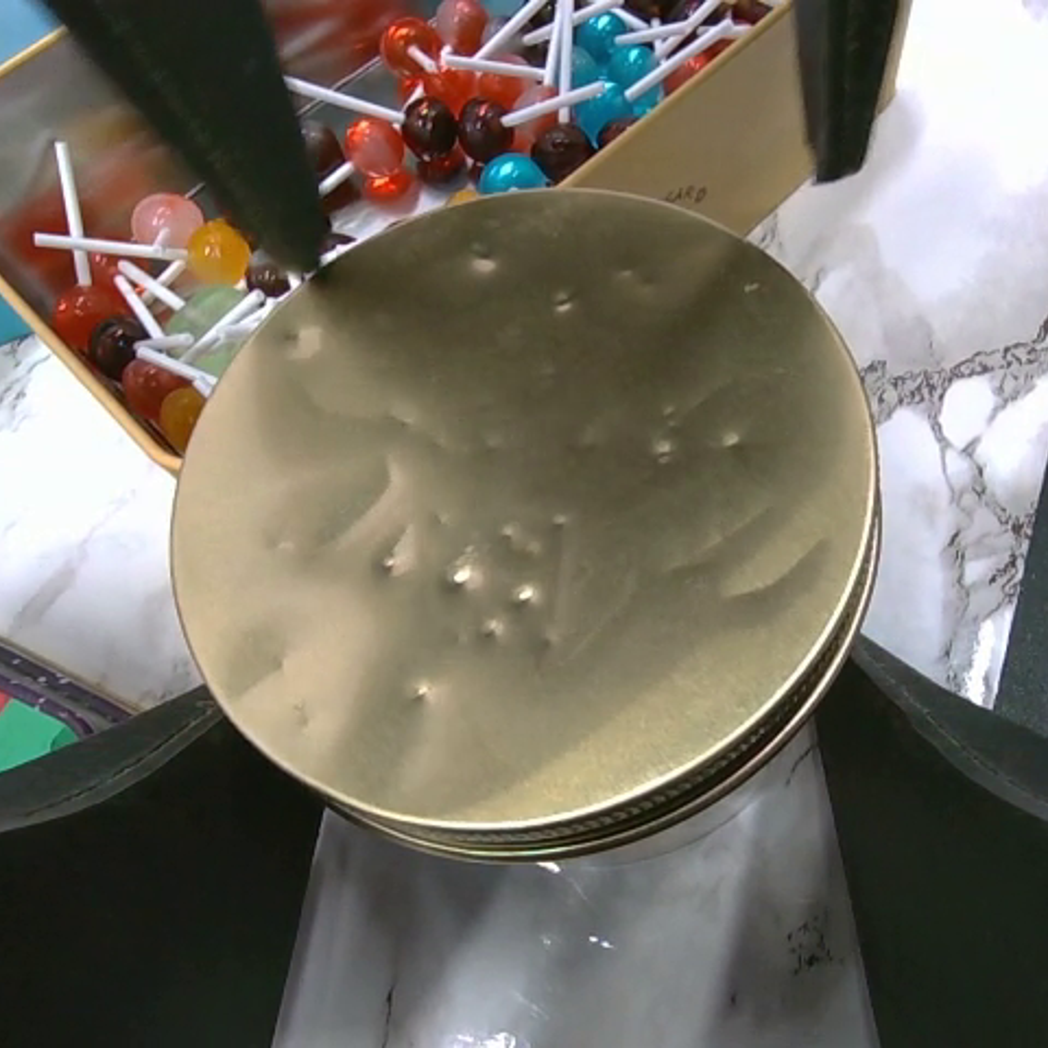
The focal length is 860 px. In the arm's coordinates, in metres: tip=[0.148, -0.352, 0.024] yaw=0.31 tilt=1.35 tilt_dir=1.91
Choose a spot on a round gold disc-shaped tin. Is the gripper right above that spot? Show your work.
Round gold disc-shaped tin: pixel (525, 503)
Where the gripper would land: (584, 642)
Error right in the picture ≈ 0.003 m
Error up in the picture ≈ -0.005 m, ignoring height (the point only appears above the landing spot because of the viewpoint)
Picture right, in the arm's axes = (cos(yaw), sin(yaw)) = (cos(0.31), sin(0.31)) = (0.952, 0.305)
Picture up, in the arm's axes = (-sin(yaw), cos(yaw)) = (-0.305, 0.952)
Move = error right × picture right + error up × picture up = 0.003 × (0.952, 0.305) + (-0.005) × (-0.305, 0.952) = (0.004, -0.004) m
Target = tip + move = (0.148, -0.352) + (0.004, -0.004) = (0.152, -0.356) m
Distance to move = √(0.004² + (-0.004)²) = 0.006 m
Lined up (within 0.02 m)? 0.006 < 0.02, so yes
